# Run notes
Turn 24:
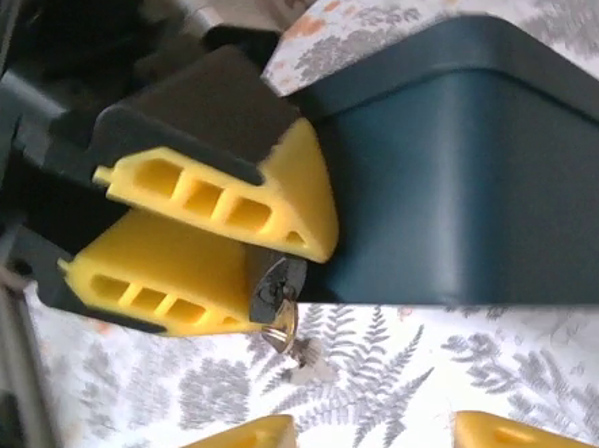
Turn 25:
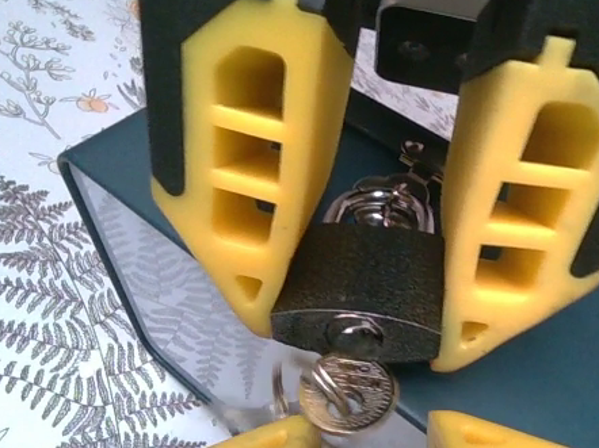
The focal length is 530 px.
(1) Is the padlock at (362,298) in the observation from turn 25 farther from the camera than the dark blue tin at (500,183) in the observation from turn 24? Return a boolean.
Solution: False
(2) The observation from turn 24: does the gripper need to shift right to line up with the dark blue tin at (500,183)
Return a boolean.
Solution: True
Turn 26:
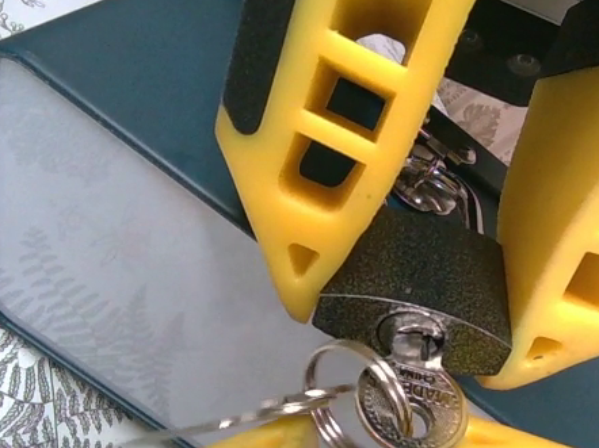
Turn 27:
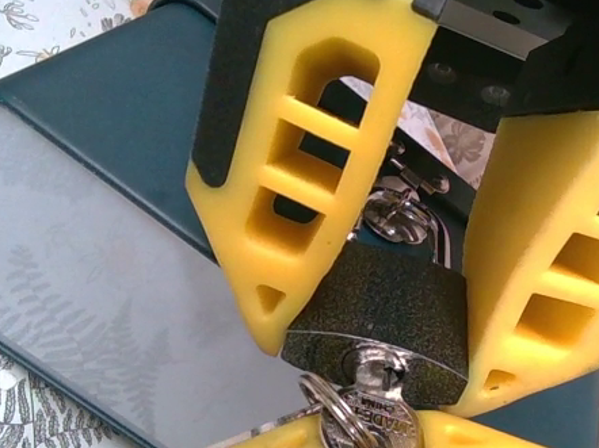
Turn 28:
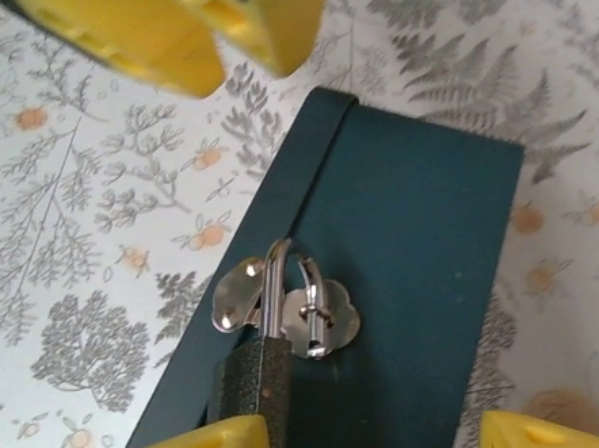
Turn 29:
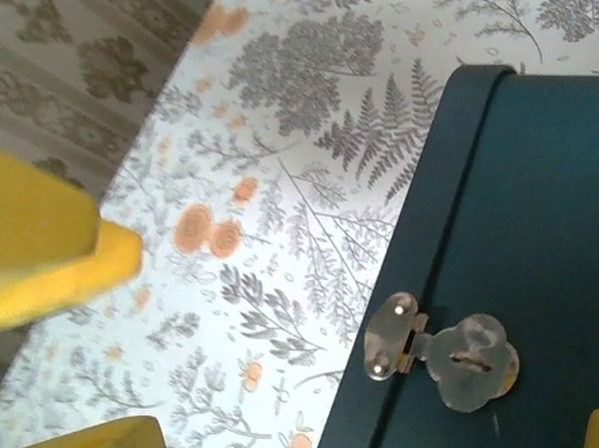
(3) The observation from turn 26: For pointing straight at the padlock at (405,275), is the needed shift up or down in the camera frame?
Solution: Up
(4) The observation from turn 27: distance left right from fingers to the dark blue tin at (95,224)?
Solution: 2.5 inches left
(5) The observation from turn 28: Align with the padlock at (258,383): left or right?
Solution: Left
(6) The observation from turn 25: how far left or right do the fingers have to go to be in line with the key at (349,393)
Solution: 0.2 inches left
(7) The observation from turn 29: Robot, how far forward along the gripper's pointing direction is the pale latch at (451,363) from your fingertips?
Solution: Around 1.2 inches
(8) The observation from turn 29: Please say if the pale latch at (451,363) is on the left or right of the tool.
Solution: Right
